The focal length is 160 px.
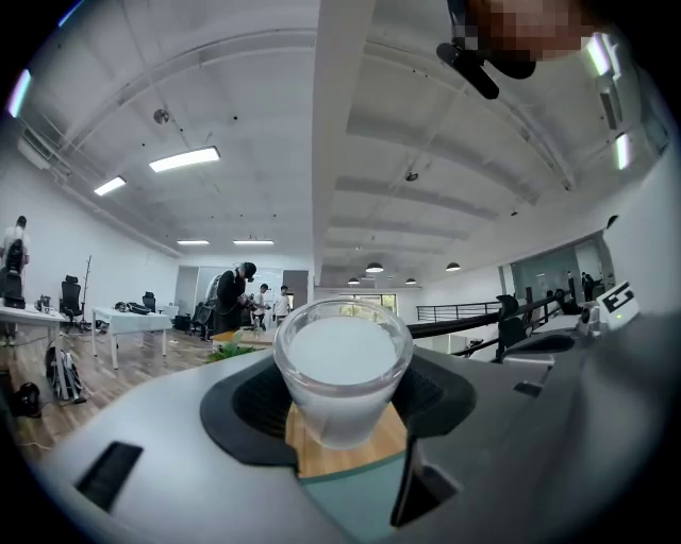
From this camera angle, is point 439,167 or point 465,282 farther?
point 465,282

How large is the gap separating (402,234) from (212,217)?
21.757 feet

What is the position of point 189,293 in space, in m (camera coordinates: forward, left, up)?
(4.734, 5.626, -0.912)

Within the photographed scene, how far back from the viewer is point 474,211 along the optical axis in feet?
13.063

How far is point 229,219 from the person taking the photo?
4575 millimetres

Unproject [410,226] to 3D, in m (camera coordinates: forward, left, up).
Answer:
(5.229, -2.449, 1.492)

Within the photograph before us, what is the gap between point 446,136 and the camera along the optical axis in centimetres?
197.7

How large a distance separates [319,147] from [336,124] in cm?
20.5

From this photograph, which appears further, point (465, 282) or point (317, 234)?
point (465, 282)

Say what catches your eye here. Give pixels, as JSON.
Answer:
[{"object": "cup", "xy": [341, 368]}]

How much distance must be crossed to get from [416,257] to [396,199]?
4.278 m

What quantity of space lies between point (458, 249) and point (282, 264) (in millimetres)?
7397

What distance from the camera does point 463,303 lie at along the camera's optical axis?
584.0 centimetres

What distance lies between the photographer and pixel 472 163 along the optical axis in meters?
2.333

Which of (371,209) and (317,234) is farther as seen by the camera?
(371,209)

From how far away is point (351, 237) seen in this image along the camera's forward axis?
5.970 meters

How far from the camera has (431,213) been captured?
440.4 cm

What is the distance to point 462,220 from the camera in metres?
4.598
